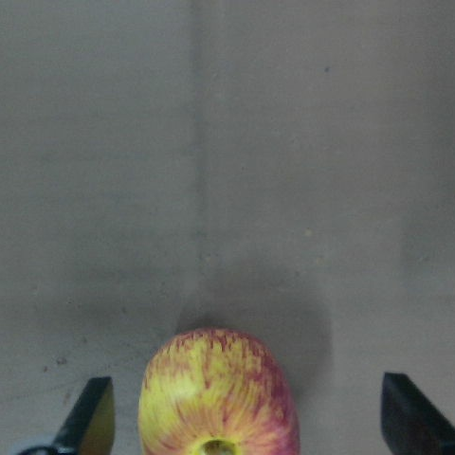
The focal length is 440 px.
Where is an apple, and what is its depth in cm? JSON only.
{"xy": [215, 397], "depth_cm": 15.3}
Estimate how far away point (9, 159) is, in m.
0.220
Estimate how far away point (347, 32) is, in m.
0.206
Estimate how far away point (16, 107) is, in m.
0.218
